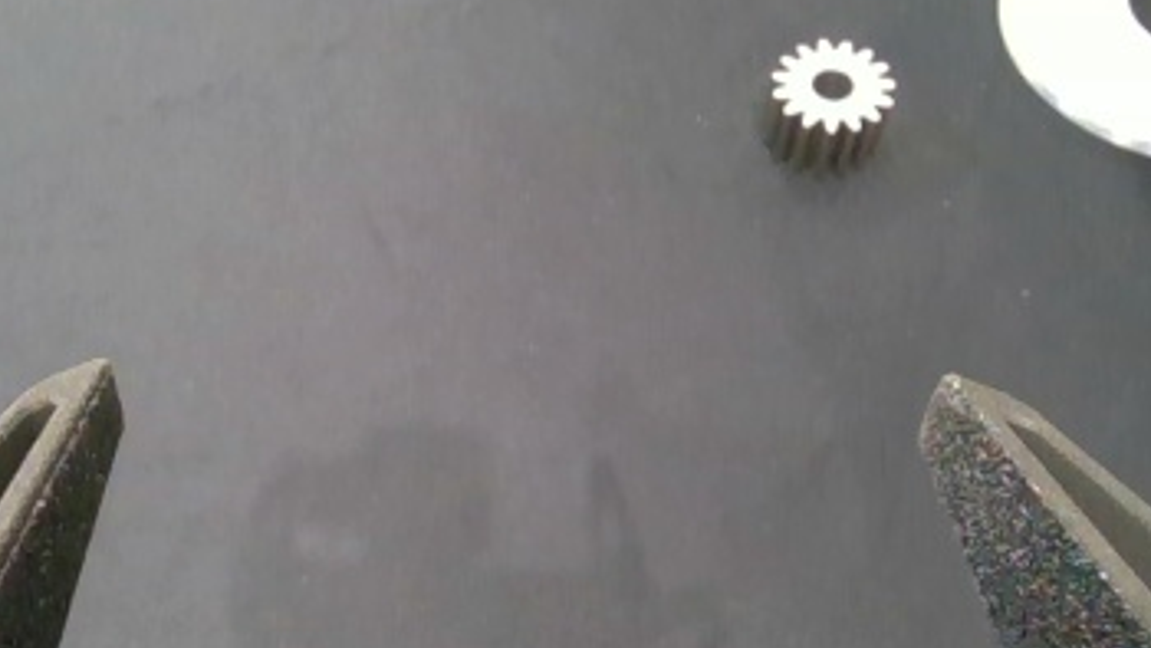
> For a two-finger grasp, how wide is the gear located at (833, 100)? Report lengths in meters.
0.039 m.
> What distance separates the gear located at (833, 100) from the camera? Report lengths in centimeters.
39.2 cm.
